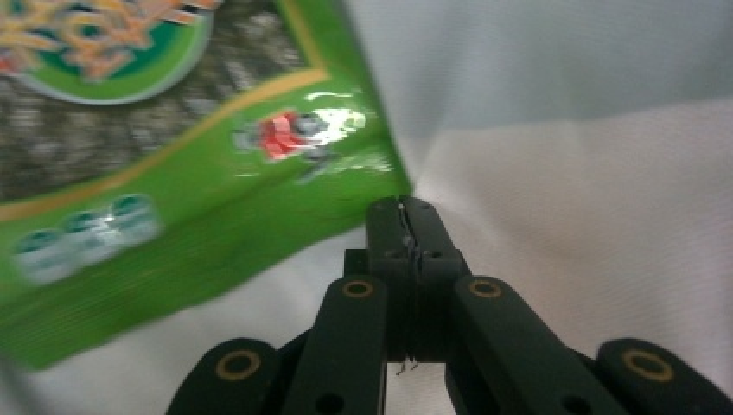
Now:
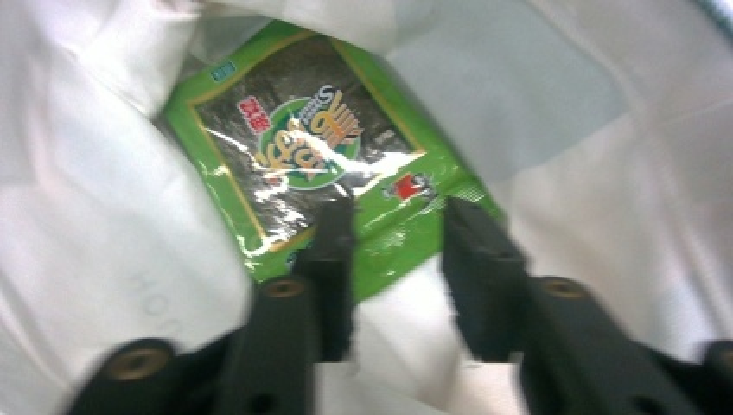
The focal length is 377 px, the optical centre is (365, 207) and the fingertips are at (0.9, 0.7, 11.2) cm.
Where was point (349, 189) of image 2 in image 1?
[172, 119]
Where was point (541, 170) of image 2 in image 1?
[488, 138]
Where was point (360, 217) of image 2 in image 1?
[189, 177]
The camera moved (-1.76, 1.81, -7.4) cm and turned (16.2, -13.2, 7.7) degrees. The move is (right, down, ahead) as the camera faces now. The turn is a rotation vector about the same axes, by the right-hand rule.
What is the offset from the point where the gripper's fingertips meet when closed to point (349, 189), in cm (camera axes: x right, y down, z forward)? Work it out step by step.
Same point in image 1: (172, 119)
Lens distortion: small
Corrected for the turn = (172, 119) rotated by (-16.2, 13.2, -7.7) degrees = (272, 248)
Parallax in x = 272 - 349 = -77 px
Pixels from centre = 272 - 365 = -93 px
Depth = (focal length × move right - pixels from centre × move ahead) / parallax = (377 × (-1.76) - (-93) × (-7.4)) / (-77) = (-663.52 - 688.2) / (-77) = -1351.72 / (-77) = 17.6 cm
Right of the camera = (x - centre x) × depth / focal length = (349 - 365) × 17.6 / 377 = -0.7 cm
Down from the camera = (y - centre y) × depth / focal length = (189 - 207) × 17.6 / 377 = -0.8 cm
Offset = (right, down, depth) - fingertips = (-0.7, -0.8, 17.6) - (0.9, 0.7, 11.2) = (-1.6, -1.5, 6.4) cm
Between the fingers? no
